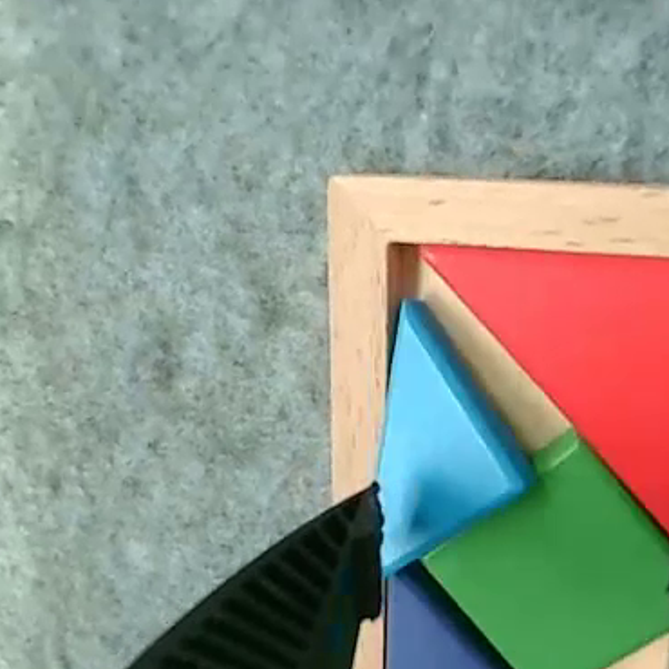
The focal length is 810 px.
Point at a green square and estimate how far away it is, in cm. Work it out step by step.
Pixel: (563, 574)
Edges: (506, 506), (631, 651)
Size in pixels = √((631 − 506)² + (651 − 506)²) = 191 px
Real size ≈ 3.2 cm
Distance from the camera = focal length × real size / size in pixels = 810 × 3.2 / 191 = 13.6 cm
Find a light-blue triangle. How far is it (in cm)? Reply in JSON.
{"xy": [454, 463], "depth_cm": 12.6}
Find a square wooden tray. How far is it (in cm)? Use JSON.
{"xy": [382, 216], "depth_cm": 12.2}
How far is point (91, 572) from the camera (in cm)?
16.8
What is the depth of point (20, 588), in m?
0.173
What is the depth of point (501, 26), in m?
0.119
